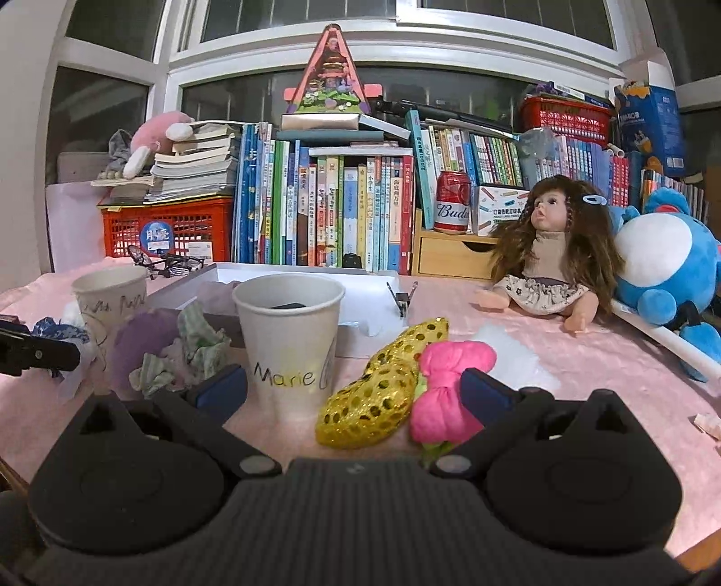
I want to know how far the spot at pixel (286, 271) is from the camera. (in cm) 52.5 cm
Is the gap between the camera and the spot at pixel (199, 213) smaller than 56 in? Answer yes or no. Yes
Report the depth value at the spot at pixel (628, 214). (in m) 0.420 m
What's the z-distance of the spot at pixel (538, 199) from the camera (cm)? 46.5 cm
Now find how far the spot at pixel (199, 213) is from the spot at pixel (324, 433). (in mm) 583 mm
